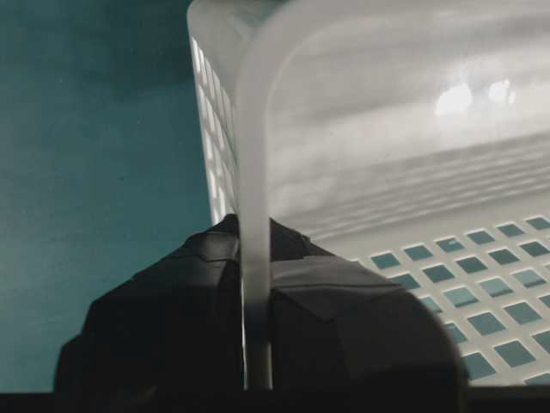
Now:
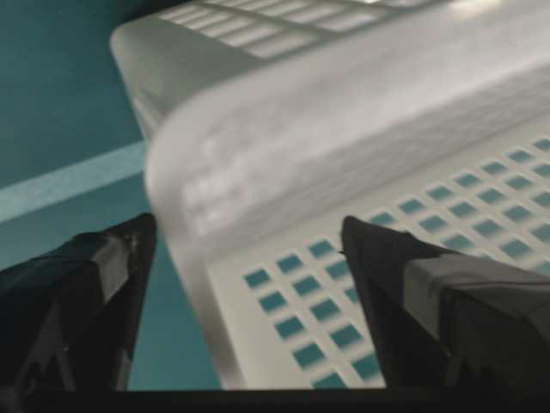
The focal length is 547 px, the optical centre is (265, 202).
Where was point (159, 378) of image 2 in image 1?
out of view
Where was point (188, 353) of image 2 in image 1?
out of view
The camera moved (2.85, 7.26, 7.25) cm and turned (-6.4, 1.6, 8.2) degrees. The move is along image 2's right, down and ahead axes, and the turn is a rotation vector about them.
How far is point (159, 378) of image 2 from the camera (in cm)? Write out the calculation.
Same point in image 1: out of view, so can't triangulate
Depth ≈ 27.2 cm
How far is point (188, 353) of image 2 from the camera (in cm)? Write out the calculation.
Same point in image 1: out of view, so can't triangulate
Depth ≈ 27.2 cm
